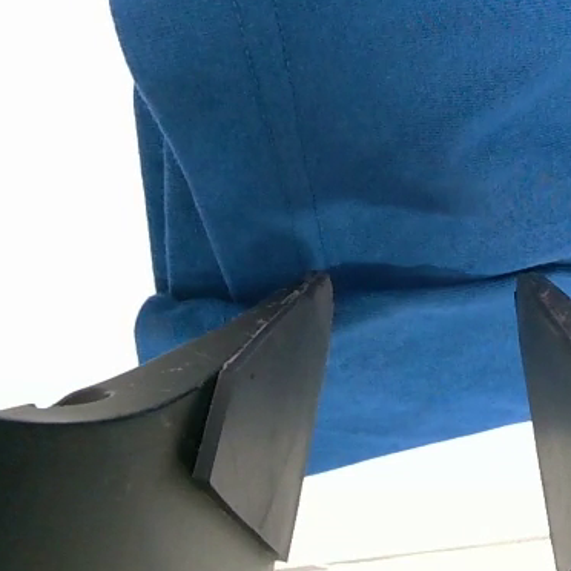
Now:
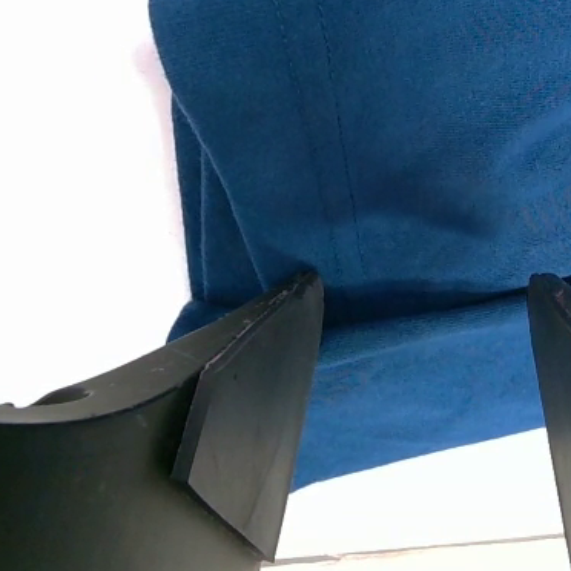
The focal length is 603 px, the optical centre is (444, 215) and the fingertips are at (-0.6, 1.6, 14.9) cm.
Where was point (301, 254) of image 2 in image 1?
[264, 244]
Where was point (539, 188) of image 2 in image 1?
[494, 178]
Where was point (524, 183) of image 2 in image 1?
[479, 174]
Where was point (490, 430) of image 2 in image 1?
[459, 425]
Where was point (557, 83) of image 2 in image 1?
[505, 76]
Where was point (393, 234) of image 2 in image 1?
[354, 223]
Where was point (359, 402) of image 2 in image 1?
[327, 393]
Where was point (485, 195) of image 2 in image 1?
[443, 186]
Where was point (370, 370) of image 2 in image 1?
[338, 360]
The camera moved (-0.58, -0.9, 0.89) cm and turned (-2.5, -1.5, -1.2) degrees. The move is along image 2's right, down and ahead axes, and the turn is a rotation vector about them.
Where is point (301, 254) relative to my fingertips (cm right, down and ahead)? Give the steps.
Match in image 1: (264, 244)
Lens distortion: small
Corrected for the turn = (264, 244) rotated by (2.5, 1.5, 1.2) degrees = (281, 214)
Disparity in y = 214 - 254 = -40 px
Pixels from centre = 214 - 215 = -1 px
Depth = (focal length × move down - pixels from centre × move ahead) / disparity = (603 × (-0.9) - (-1) × 0.89) / (-40) = (-542.7 - (-0.89)) / (-40) = -541.81 / (-40) = 13.5 cm
Right of the camera = (x - centre x) × depth / focal length = (301 - 444) × 13.5 / 603 = -3.2 cm
Down from the camera = (y - centre y) × depth / focal length = (254 - 215) × 13.5 / 603 = 0.9 cm
From the fingertips = (right, down, depth) - fingertips = (-3.2, 0.9, 13.5) - (-0.6, 1.6, 14.9) = (-2.6, -0.7, -1.4) cm
Would closing now pinch that exact spot? maybe
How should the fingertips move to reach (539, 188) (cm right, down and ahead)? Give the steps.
Match in image 1: (494, 178)
Lens distortion: small
Corrected for the turn = (494, 178) rotated by (2.5, 1.5, 1.2) degrees = (511, 153)
Disparity in y = 153 - 188 = -35 px
Pixels from centre = 153 - 215 = -62 px
Depth = (focal length × move down - pixels from centre × move ahead) / disparity = (603 × (-0.9) - (-62) × 0.89) / (-35) = (-542.7 - (-55.18)) / (-35) = -487.52 / (-35) = 13.9 cm
Right of the camera = (x - centre x) × depth / focal length = (539 - 444) × 13.9 / 603 = 2.2 cm
Down from the camera = (y - centre y) × depth / focal length = (188 - 215) × 13.9 / 603 = -0.6 cm
From the fingertips = (right, down, depth) - fingertips = (2.2, -0.6, 13.9) - (-0.6, 1.6, 14.9) = (2.8, -2.2, -1.0) cm
Would closing now pinch that exact spot? no
